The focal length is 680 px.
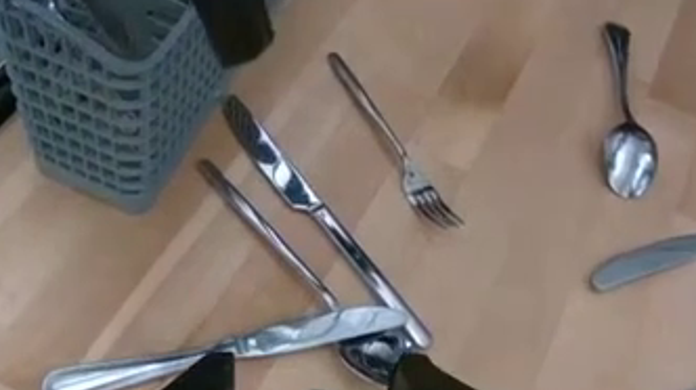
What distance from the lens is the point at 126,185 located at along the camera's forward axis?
1.296 feet

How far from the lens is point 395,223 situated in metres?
0.464

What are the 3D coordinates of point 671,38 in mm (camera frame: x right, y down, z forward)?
(264, -127, 637)

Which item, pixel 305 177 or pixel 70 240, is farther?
pixel 305 177

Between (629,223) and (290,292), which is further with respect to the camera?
(629,223)

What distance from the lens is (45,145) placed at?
0.393m

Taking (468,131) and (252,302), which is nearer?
(252,302)

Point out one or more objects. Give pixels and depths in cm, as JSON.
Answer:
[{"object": "basket", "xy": [103, 53], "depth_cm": 31.1}]

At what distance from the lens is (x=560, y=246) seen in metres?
0.485

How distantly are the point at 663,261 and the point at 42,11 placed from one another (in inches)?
16.51

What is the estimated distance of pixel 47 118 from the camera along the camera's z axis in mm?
366

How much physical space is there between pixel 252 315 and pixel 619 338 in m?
0.233

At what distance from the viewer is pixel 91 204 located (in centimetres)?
41.7

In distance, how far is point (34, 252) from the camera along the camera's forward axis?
0.388 meters

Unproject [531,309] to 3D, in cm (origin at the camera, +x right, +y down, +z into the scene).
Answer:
(11.4, 7.4, 45.1)

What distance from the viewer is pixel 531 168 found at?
0.519 meters

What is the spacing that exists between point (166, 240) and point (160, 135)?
0.232 ft

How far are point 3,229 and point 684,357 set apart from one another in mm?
434
